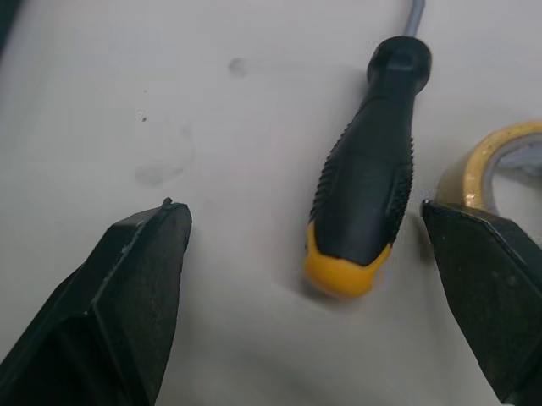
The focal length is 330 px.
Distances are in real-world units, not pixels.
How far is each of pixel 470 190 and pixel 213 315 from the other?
82mm

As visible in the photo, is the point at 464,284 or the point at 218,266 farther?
the point at 218,266

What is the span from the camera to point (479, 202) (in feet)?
0.296

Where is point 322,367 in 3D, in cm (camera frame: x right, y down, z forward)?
(1.5, 4.6, 9.5)

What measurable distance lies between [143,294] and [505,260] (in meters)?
0.070

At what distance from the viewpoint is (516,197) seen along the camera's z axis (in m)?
0.111

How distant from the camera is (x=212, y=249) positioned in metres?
0.110

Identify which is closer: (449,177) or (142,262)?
(142,262)

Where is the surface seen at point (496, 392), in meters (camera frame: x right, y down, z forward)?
(0.045, 0.038, 0.066)

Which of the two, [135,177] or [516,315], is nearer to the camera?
[516,315]

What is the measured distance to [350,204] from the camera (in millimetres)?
86

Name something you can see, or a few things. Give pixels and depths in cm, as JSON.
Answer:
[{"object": "black-and-yellow-handled screwdriver", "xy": [363, 186], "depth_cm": 8.7}]

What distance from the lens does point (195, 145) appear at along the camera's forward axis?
11.9 cm

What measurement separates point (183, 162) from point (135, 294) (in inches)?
2.48

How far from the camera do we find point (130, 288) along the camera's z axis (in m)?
0.062

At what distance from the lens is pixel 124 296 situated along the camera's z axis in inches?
2.37

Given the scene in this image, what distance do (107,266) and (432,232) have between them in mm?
80

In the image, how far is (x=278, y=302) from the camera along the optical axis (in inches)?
4.02
